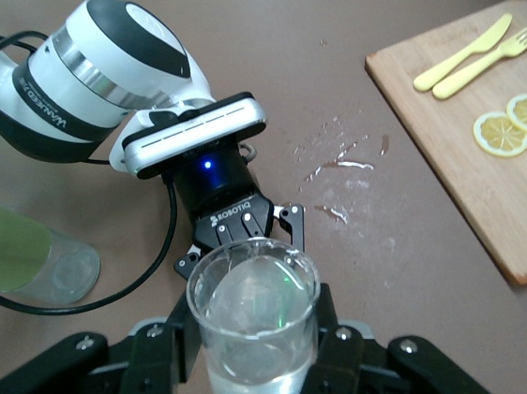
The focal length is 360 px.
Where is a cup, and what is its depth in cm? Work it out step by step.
Pixel: (33, 262)
Edges: (25, 296), (43, 225)
Size in the image = sqrt((43 - 25)^2 + (296 - 225)^2) = 73 px
Actual size ≈ 7.4 cm
Depth = focal length * actual size / size in the image = 360 * 7.4 / 73 = 36.5 cm
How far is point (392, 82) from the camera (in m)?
0.467
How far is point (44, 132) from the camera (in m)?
0.286
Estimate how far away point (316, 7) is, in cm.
58.4
